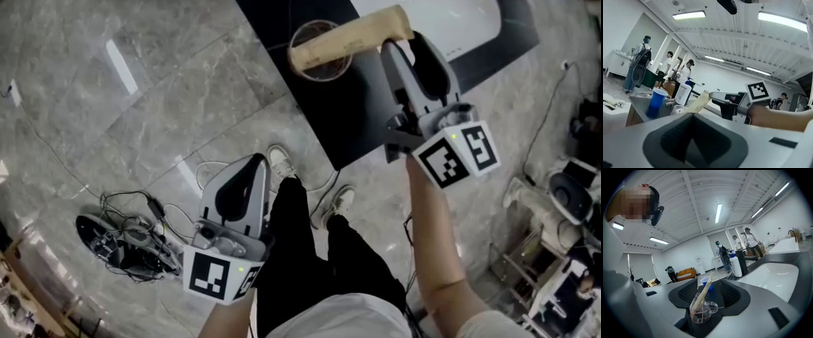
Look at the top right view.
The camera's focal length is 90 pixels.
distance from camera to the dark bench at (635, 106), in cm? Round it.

About 27 centimeters.

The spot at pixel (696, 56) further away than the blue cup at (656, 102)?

yes

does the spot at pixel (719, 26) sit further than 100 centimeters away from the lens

yes

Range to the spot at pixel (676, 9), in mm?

Its depth is about 2047 millimeters.

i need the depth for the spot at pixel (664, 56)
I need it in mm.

Somewhere near 3661 millimeters.

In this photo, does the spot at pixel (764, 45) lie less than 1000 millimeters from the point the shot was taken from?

no

